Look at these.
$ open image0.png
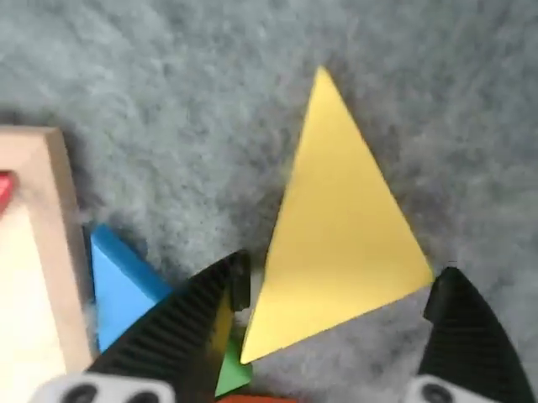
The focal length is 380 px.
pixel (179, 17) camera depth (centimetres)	9.0
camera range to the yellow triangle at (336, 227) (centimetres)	10.3
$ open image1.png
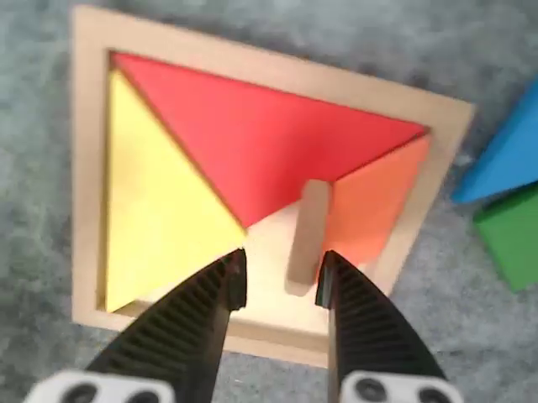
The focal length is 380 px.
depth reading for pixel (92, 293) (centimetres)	15.5
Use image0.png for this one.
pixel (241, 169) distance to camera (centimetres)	10.4
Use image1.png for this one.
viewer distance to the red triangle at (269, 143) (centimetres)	12.7
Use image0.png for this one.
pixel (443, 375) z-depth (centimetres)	7.6
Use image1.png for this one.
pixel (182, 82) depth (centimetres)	12.0
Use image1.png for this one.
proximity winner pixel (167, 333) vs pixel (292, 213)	pixel (167, 333)
